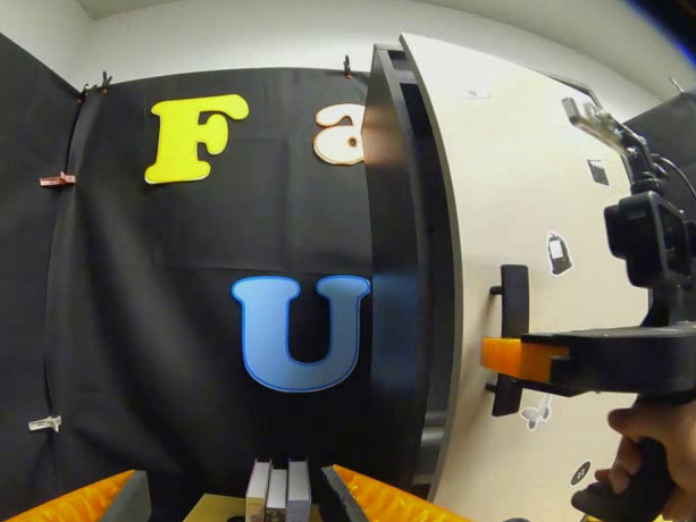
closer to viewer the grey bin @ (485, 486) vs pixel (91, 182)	Not in this picture
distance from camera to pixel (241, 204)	0.848 m
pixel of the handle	(512, 326)
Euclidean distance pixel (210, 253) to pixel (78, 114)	0.680 m
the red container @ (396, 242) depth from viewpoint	Red container not visible
